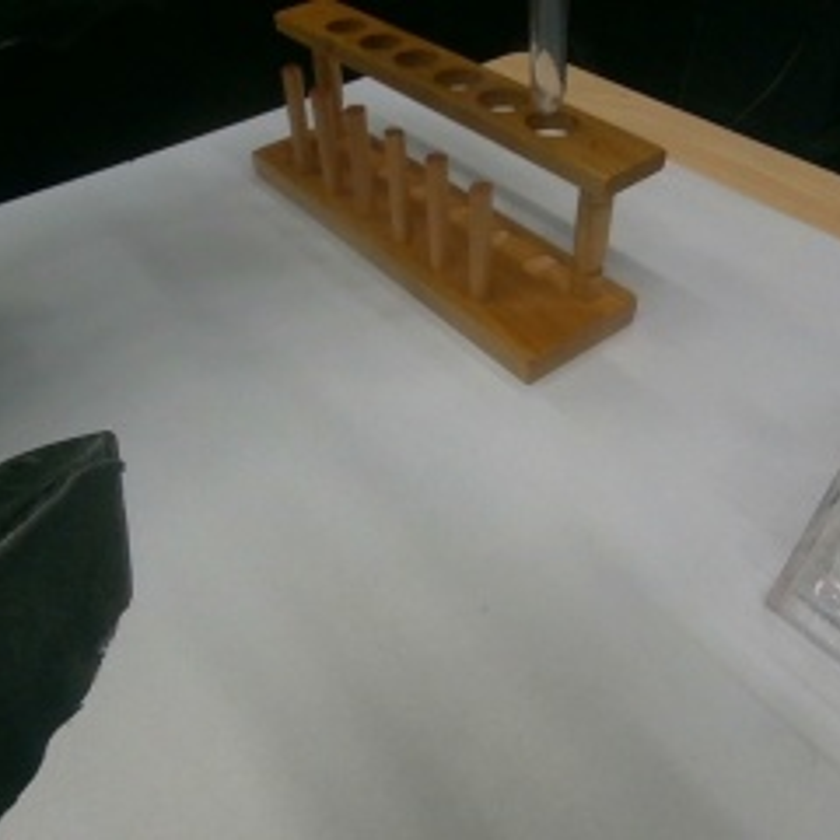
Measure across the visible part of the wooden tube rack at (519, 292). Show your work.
Physical span ≈ 10.1 cm
Edge pixels: (402, 282), (496, 75)
Apparent span = √((496 - 402)² + (282 - 75)²) = 227 px
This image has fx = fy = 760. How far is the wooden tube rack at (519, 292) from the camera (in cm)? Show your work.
Depth = focal length × physical span / apparent span = 760 × 10.1 / 227 = 33.8 cm
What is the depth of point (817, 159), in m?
1.517
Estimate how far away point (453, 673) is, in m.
0.239
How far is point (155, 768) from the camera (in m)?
0.221
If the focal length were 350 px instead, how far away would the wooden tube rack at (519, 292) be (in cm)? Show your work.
Depth = focal length × physical span / apparent span = 350 × 10.1 / 227 = 15.6 cm
